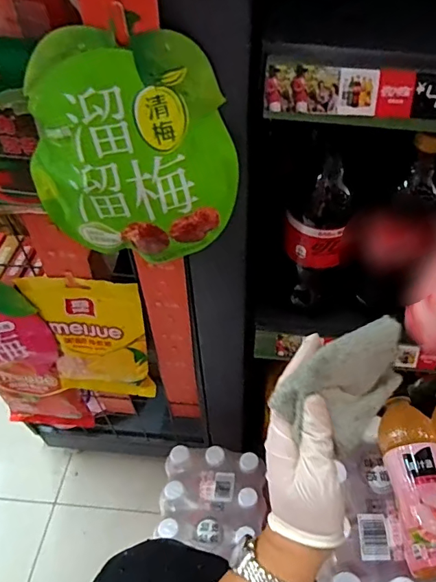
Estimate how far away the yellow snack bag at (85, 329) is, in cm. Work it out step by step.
Edge pixels: (15, 285), (137, 285)
True span ≈ 16.0 cm
Span in pixels = 137 − 15 = 122 px
Focal length ≈ 460 px
Distance = focal length × true span ÷ span in pixels = 460 × 16.0 ÷ 122 = 60.3 cm
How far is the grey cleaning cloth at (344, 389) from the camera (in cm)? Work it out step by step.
Edge pixels: (290, 428), (400, 327)
True span ≈ 11.4 cm
Span in pixels = √((400 − 290)² + (428 − 327)²) = 149 px
Distance = focal length × true span ÷ span in pixels = 460 × 11.4 ÷ 149 = 35.2 cm
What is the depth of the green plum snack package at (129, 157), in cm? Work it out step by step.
Edge pixels: (149, 31), (149, 262)
True span ≈ 18.2 cm
Span in pixels = 262 − 31 = 231 px
Distance = focal length × true span ÷ span in pixels = 460 × 18.2 ÷ 231 = 36.2 cm
